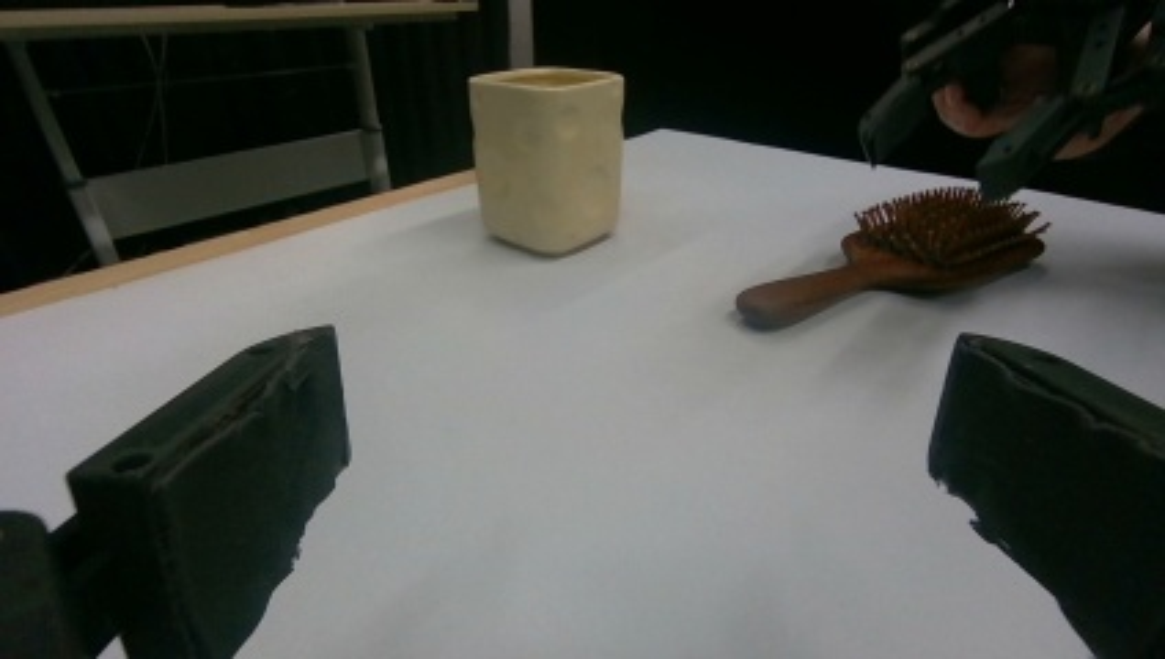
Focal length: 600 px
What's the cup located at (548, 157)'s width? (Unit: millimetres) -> 100 millimetres
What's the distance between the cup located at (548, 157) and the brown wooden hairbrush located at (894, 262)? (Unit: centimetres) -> 22.2 centimetres
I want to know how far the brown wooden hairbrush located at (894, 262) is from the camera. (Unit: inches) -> 14.3 inches
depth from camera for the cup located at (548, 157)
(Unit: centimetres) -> 36.6 centimetres
